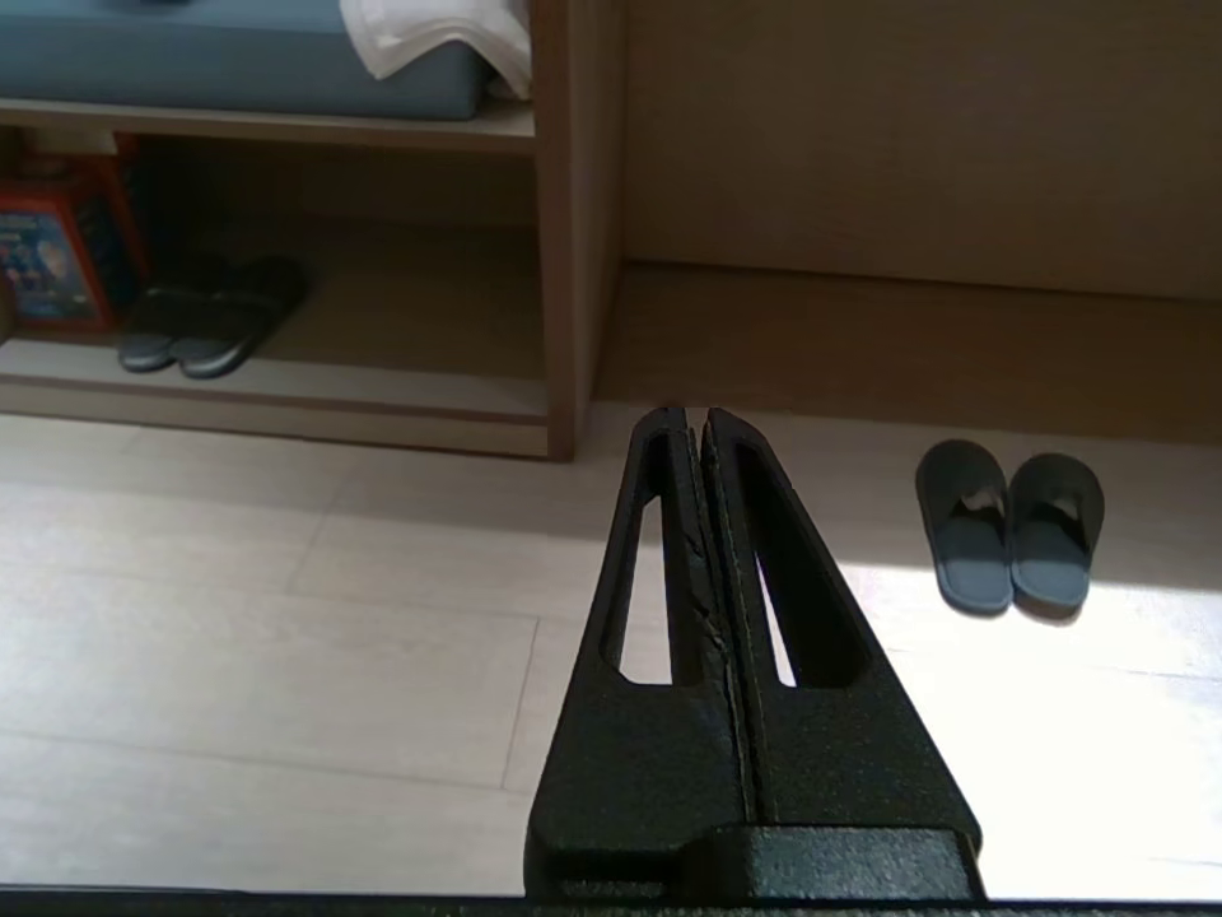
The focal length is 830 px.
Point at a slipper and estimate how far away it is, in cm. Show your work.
Pixel: (960, 473)
Endpoints: (927, 530), (1004, 525)
Span in pixels = √((1004 − 927)² + (530 − 525)²) = 77 px
Actual span ≈ 9.2 cm
Depth = focal length × actual span ÷ span in pixels = 830 × 9.2 ÷ 77 = 99.2 cm
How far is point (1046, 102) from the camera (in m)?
1.208
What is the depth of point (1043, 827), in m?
0.741
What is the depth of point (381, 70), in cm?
77.8
